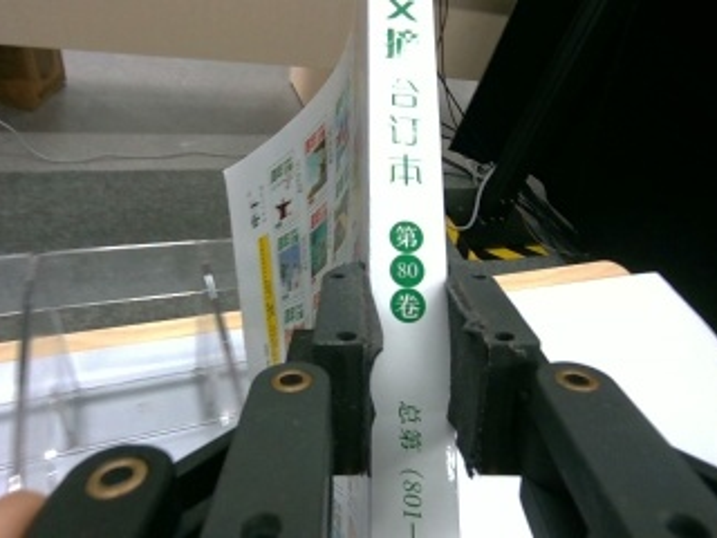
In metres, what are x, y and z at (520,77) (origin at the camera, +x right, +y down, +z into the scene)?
(0.472, -0.556, 1.401)

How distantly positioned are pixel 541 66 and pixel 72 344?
1.387m

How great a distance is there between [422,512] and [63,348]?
264 millimetres

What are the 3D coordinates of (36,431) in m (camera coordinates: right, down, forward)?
(-0.132, 0.067, 0.199)

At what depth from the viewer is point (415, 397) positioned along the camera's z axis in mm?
95

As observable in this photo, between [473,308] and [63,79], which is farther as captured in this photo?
[63,79]

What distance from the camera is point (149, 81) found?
182.9 cm

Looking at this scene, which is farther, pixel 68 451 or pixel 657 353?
pixel 657 353

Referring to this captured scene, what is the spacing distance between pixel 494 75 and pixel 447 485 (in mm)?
1523

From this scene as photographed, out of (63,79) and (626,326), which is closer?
(626,326)

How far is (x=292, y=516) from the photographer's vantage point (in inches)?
1.89

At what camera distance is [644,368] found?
45.5 cm

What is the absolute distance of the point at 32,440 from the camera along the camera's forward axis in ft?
0.619

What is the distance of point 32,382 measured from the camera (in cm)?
20.0

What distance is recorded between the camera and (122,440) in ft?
1.000

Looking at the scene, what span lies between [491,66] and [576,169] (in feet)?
1.295

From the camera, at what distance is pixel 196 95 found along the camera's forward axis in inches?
72.24

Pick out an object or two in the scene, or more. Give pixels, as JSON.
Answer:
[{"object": "empty clear stand", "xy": [59, 337]}]
